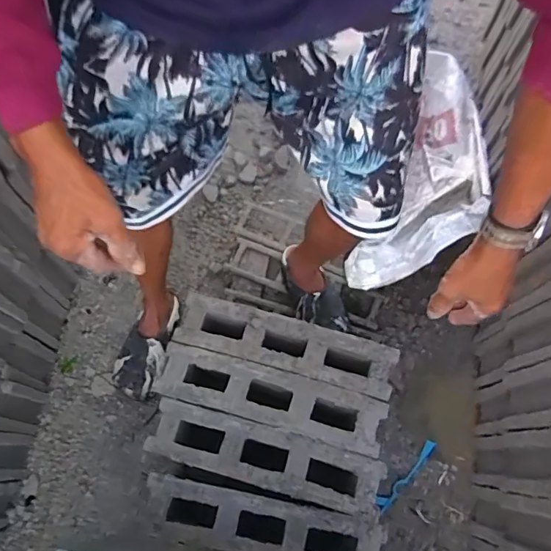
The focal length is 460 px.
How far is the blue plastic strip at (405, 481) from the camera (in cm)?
101.0
